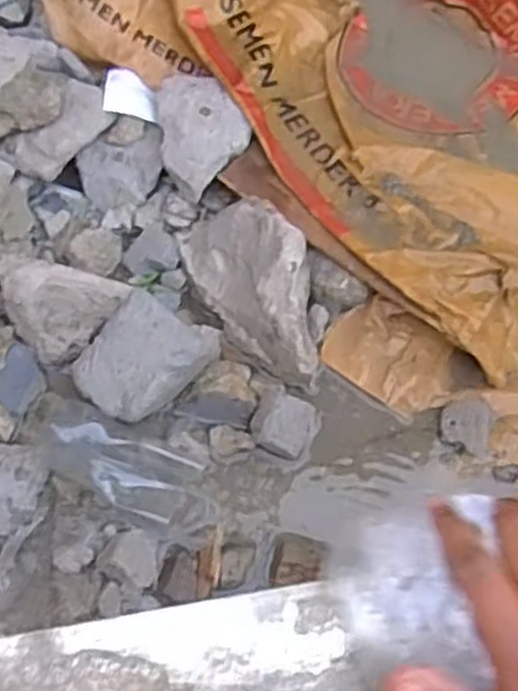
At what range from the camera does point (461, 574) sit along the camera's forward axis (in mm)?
303

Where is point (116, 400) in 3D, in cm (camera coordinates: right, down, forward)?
(-11.8, 4.5, 63.5)

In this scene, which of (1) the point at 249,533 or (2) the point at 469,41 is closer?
(1) the point at 249,533

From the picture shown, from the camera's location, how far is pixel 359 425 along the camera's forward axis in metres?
0.69

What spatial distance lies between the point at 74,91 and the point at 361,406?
412 mm

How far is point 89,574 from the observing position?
0.61 m

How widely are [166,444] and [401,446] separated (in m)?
0.21

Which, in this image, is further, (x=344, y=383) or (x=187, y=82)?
(x=187, y=82)

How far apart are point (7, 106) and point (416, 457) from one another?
500 millimetres

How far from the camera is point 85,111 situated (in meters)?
0.74

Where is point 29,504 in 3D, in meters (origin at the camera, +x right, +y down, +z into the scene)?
(-0.188, 0.130, 0.629)

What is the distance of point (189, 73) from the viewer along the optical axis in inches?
31.67

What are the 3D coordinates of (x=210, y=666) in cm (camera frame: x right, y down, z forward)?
(-1.9, 12.4, 29.8)

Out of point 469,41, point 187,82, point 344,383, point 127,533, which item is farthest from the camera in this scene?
point 469,41

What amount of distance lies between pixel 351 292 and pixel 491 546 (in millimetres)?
438

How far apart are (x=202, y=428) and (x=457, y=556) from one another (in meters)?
0.39

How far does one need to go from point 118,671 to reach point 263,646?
0.184 feet

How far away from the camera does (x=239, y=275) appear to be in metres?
0.70

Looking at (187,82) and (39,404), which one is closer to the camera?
(39,404)

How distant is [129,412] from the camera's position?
0.64 metres

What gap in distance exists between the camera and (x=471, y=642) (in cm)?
28.3

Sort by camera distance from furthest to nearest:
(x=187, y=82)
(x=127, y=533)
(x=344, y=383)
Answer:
(x=187, y=82) → (x=344, y=383) → (x=127, y=533)

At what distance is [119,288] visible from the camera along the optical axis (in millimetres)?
692
